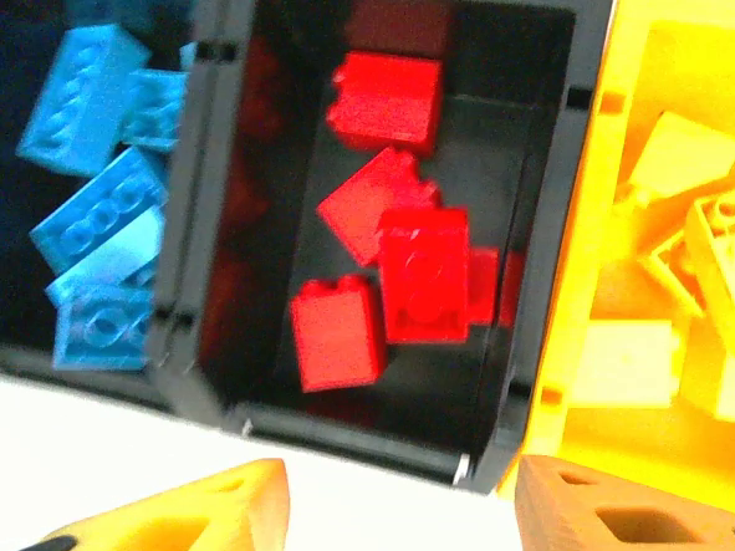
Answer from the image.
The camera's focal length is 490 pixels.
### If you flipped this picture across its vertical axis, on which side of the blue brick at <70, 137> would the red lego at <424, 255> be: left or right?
left

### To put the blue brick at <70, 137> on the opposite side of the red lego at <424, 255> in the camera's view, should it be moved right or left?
right

